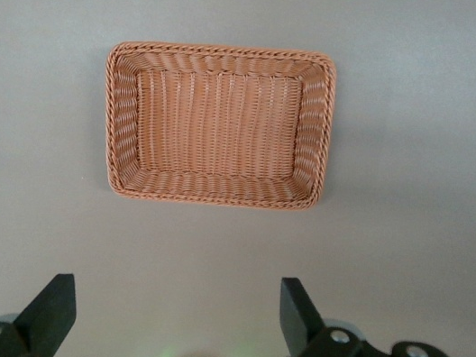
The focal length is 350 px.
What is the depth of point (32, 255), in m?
0.679
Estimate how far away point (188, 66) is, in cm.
55.9
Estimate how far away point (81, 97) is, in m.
0.604
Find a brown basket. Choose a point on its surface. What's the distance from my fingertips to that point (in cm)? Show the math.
Where the fingertips would meet: pixel (178, 296), depth: about 16.4 cm
Brown basket: pixel (216, 124), depth: about 59.6 cm
Forward = object depth - fingertip depth = 59.6 - 16.4 = 43.2 cm
Right of the fingertips: about 3.8 cm
Down from the fingertips: about -13.0 cm
Total distance = sqrt(forward^2 + right^2 + down^2) = sqrt(43.2^2 + 3.8^2 + (-13.0)^2) = 45.3 cm
